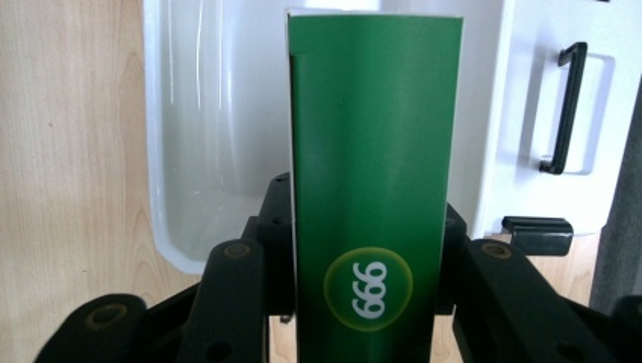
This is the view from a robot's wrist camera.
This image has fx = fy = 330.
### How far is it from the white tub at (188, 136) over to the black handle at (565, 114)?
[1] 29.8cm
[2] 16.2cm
1

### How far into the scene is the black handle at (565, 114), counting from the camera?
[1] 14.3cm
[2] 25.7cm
2

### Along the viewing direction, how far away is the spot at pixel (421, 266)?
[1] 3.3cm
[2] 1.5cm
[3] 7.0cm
3

